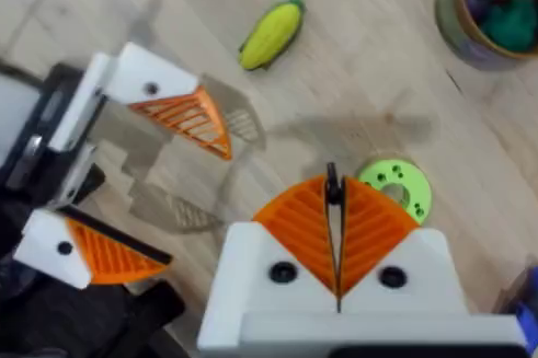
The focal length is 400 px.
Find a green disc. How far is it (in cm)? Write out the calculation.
Position in the image: (398, 186)
Edges: (371, 161), (431, 204)
Span in pixels = √((431 - 371)² + (204 - 161)²) = 74 px
Real span ≈ 8.5 cm
Depth = focal length · real span / span in pixels = 400 · 8.5 / 74 = 45.9 cm
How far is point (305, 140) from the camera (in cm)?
46.1
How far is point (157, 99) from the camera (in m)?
0.27
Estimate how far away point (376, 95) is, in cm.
46.1
